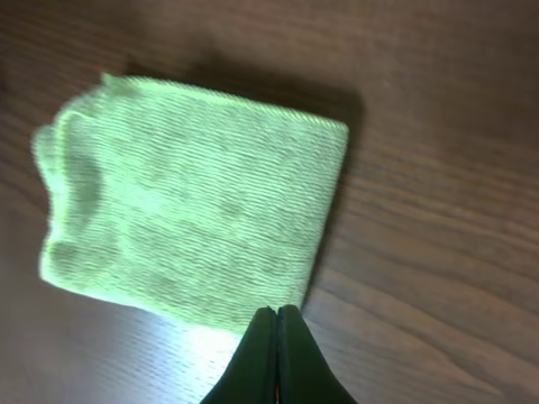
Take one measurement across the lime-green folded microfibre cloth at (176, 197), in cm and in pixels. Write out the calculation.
Real span ≈ 12.0 cm
Edge pixels: (149, 311), (203, 89)
Span in pixels = √((203 − 149)² + (311 − 89)²) = 228 px
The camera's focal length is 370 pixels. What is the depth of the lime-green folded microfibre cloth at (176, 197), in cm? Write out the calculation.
Depth = focal length × real span / span in pixels = 370 × 12.0 / 228 = 19.5 cm
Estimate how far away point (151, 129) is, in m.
0.177
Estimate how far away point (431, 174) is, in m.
0.190
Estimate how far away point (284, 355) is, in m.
0.068
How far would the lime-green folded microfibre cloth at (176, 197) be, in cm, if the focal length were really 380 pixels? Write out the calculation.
Depth = focal length × real span / span in pixels = 380 × 12.0 / 228 = 20.0 cm
